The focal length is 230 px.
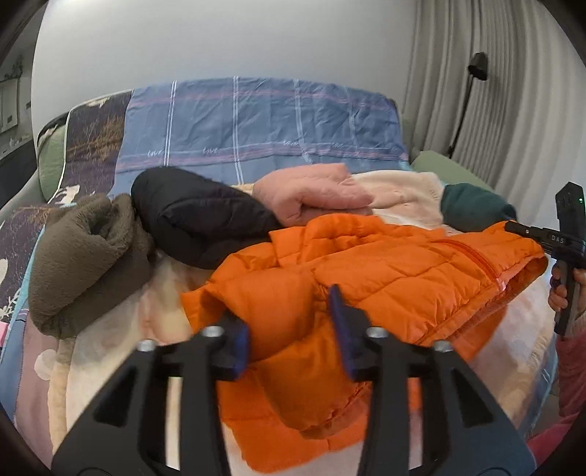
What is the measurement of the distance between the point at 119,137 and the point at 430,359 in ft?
3.84

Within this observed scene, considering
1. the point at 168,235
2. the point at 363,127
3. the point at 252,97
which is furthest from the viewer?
the point at 363,127

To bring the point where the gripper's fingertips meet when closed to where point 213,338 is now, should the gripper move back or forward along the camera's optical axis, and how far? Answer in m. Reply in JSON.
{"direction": "back", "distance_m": 0.055}

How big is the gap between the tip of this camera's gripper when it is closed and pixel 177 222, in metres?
0.21

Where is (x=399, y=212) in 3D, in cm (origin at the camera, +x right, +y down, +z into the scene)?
(34.8, -7.1, 66.3)

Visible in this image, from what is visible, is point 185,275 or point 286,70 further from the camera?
point 286,70

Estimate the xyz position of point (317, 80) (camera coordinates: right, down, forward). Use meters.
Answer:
(0.155, -0.911, 1.100)

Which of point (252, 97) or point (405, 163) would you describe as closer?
point (252, 97)

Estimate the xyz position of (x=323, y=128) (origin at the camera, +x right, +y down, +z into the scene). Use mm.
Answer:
(165, -532, 1034)

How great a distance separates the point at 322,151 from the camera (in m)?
1.01

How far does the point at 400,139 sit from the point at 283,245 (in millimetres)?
1251

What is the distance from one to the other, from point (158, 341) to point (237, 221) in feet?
0.70

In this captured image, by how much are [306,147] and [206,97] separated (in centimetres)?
53.6

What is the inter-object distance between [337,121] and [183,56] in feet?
2.95

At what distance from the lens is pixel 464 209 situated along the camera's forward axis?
499 mm

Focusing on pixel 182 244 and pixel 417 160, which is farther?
pixel 417 160

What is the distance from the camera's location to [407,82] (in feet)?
4.17

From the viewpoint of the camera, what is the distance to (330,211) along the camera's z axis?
0.43m

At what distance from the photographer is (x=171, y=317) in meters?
0.26

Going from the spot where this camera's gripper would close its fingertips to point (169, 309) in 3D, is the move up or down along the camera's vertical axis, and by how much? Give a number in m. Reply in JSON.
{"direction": "down", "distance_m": 0.070}

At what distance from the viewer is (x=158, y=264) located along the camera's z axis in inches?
13.18

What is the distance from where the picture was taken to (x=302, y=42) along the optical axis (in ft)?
3.06

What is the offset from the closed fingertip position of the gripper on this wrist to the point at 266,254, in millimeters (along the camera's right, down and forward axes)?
(-33, -9, 165)

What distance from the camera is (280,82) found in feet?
3.13

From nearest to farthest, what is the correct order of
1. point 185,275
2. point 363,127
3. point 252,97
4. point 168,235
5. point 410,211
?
point 168,235, point 185,275, point 410,211, point 252,97, point 363,127

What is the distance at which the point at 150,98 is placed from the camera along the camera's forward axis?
0.76 metres

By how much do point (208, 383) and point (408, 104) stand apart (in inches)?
75.61
